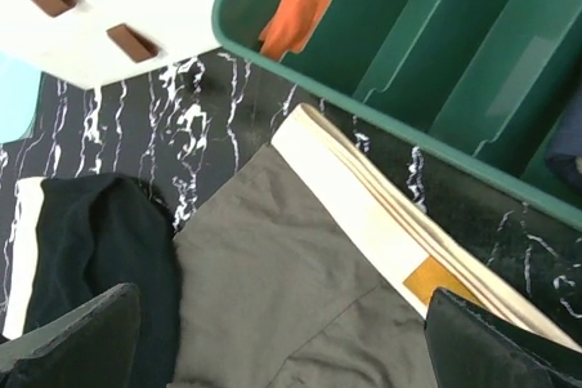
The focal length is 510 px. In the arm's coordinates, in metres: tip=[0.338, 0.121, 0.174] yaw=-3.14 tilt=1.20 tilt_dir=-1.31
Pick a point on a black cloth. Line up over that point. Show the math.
Black cloth: at (104, 236)
Going straight down, the gripper lands at: (433, 326)
Offset right in the picture ≈ -0.275 m
Offset up in the picture ≈ 0.087 m
Picture right, in the arm's axes = (cos(yaw), sin(yaw)) = (cos(-3.14), sin(-3.14)) = (-1.000, -0.002)
Picture up, in the arm's axes = (-sin(yaw), cos(yaw)) = (0.002, -1.000)
Move = offset right * picture right + offset up * picture up = -0.275 * (-1.000, -0.002) + 0.087 * (0.002, -1.000) = (0.275, -0.086) m
Goal = tip + move = (0.338, 0.121) + (0.275, -0.086) = (0.613, 0.035) m
Distance to move = sqrt(0.275^2 + (-0.086)^2) = 0.288 m
Lined up to begin with (within 0.02 m)? 0.288 >= 0.02, so no
